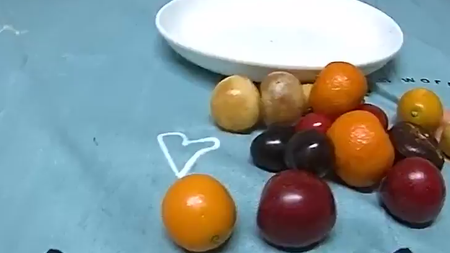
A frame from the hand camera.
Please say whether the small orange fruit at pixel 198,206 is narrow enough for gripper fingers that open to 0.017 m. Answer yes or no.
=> no
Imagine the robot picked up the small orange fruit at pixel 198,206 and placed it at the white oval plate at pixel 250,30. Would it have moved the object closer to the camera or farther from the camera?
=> farther
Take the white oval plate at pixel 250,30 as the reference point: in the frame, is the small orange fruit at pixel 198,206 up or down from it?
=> down
